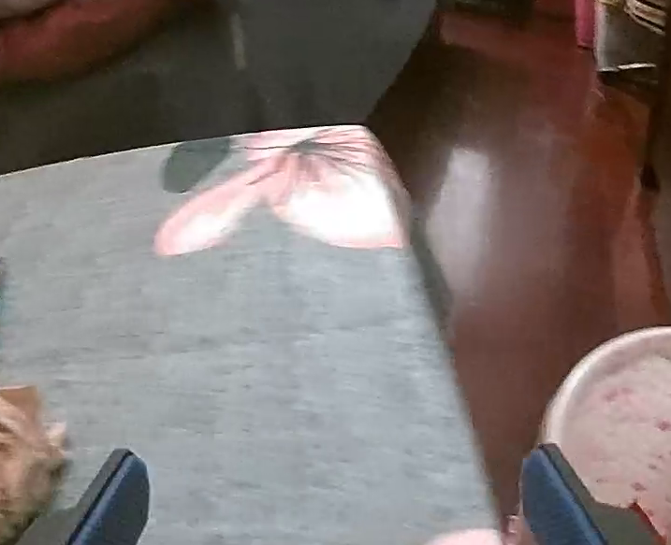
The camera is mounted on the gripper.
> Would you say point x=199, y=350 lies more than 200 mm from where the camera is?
yep
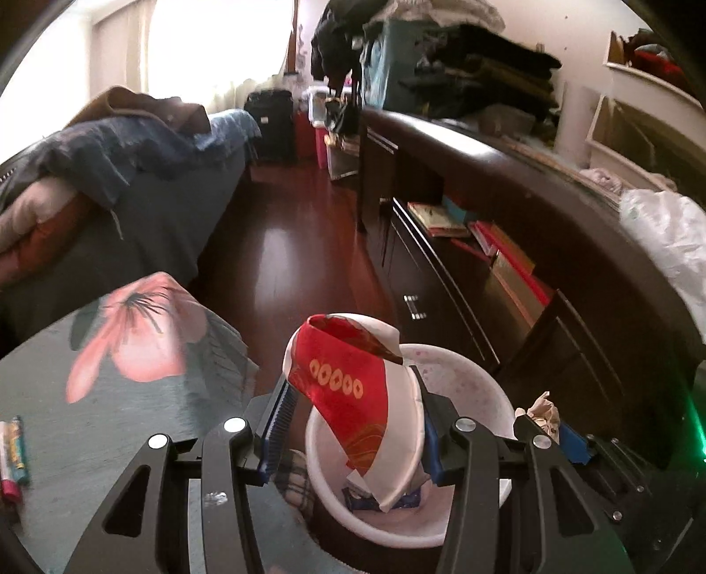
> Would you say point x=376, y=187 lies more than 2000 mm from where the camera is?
nope
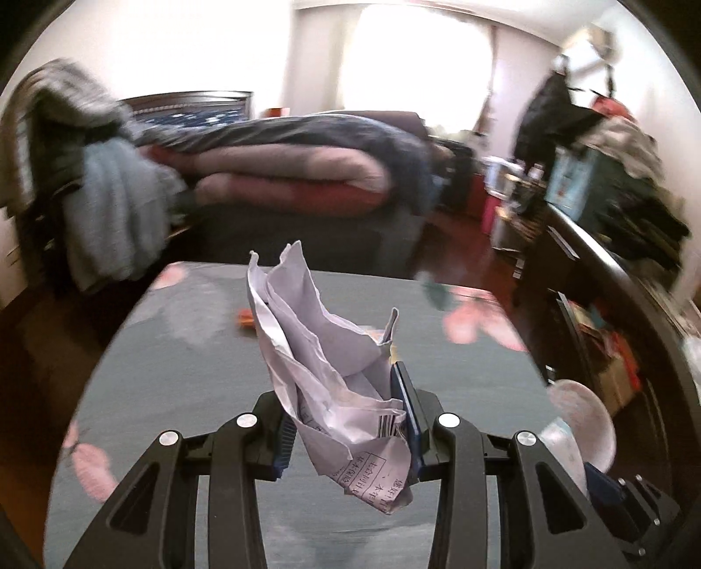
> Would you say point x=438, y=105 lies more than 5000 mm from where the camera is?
nope
